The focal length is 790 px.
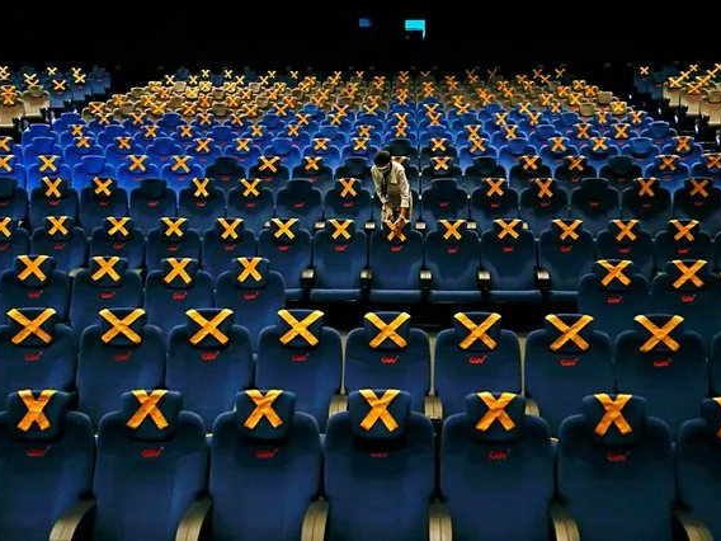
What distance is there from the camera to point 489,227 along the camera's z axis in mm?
5869

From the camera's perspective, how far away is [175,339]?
3.50 m

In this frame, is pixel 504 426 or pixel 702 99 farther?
pixel 702 99

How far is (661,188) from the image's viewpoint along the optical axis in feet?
19.8

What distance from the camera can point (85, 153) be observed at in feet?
25.0

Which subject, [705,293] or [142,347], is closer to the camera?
[142,347]

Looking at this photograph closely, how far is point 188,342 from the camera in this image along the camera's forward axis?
3491mm

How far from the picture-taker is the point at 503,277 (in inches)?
202

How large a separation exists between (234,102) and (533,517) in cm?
877

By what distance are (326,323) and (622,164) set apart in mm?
3217

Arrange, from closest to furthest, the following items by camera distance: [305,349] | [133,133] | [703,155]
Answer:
[305,349], [703,155], [133,133]

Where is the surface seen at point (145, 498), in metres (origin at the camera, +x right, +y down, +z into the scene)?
(-0.75, 0.79, 2.74)

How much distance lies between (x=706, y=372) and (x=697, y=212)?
274cm

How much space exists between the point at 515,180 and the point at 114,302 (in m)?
3.73

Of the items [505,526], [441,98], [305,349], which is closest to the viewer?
[505,526]

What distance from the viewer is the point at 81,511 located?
2.64 meters

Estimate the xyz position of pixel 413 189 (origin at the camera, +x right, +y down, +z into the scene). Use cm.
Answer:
(42, -65, 634)

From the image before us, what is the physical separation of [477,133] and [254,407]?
6180 mm

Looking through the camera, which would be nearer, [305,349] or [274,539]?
[274,539]

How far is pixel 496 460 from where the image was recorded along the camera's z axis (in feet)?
8.87

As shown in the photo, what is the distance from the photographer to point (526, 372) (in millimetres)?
3446

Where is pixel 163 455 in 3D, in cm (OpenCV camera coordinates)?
(-69, 64, 275)

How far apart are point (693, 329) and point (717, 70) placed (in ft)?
30.9
